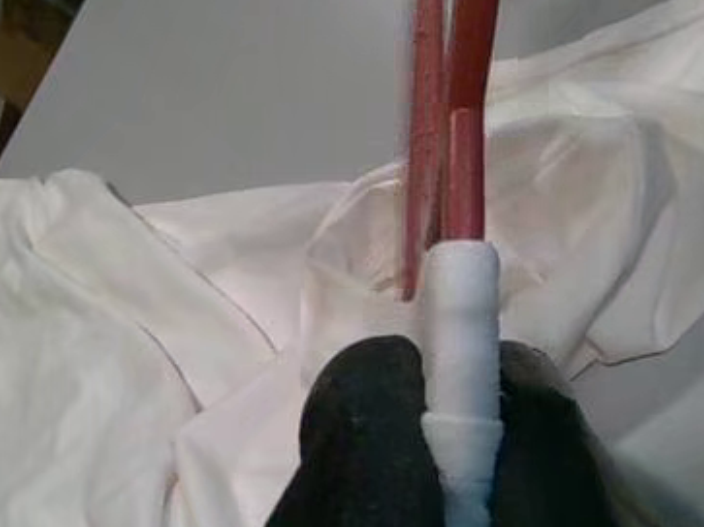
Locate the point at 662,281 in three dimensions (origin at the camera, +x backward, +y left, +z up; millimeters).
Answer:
(-222, -88, -5)

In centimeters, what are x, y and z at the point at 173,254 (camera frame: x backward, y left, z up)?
(-41.2, 9.3, 0.4)

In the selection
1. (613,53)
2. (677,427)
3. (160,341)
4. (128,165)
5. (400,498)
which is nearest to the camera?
(400,498)

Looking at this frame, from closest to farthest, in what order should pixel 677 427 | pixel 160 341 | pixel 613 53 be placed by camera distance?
pixel 677 427 → pixel 613 53 → pixel 160 341

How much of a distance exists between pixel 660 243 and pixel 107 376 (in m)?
0.276

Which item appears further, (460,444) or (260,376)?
(260,376)

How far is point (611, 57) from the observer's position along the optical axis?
0.940 ft

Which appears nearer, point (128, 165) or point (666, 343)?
point (666, 343)

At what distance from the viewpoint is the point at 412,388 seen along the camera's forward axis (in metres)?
0.074

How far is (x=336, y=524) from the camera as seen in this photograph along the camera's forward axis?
0.061 meters

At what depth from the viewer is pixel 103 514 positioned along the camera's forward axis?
0.308 meters

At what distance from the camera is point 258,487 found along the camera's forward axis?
0.257 m

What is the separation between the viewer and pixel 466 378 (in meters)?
0.072

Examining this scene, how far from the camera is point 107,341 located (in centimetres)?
41.3

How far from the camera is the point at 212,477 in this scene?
272mm

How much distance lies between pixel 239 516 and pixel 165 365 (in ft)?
0.402

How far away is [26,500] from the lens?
342 mm

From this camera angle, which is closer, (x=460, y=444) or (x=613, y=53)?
(x=460, y=444)

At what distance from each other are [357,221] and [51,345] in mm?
265

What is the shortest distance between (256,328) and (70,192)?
0.887ft

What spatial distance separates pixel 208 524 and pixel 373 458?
0.213 metres

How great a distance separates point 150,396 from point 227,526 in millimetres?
116

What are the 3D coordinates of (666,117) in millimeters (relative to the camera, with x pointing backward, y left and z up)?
(-249, -99, 46)
